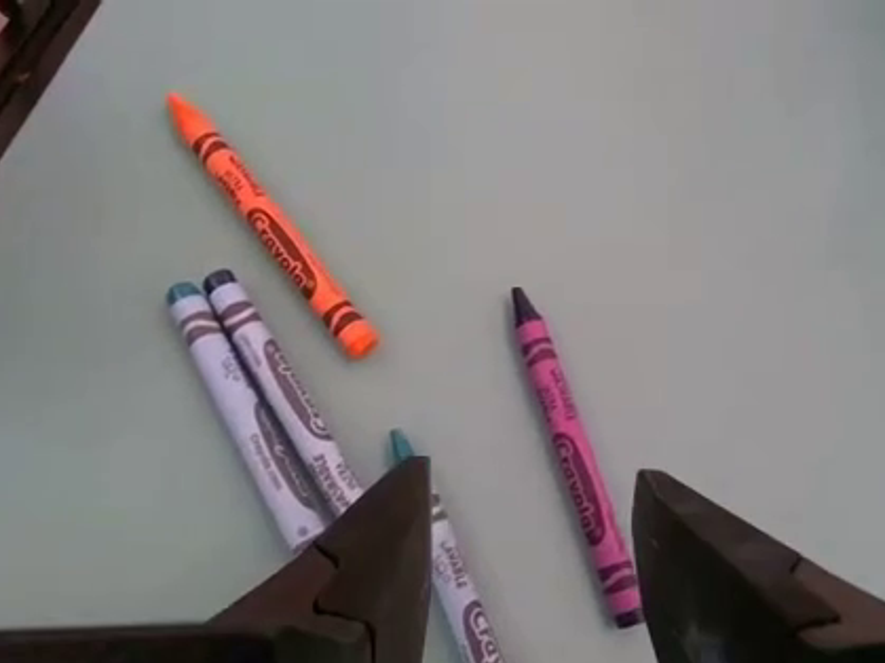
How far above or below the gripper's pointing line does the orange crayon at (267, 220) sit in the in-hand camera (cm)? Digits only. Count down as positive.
-3.3
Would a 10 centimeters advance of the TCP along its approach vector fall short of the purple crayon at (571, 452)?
no
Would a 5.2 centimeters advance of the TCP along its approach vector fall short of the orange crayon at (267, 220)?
yes
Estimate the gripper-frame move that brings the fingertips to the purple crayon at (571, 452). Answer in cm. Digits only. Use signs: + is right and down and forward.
(1.5, 2.3, 6.3)
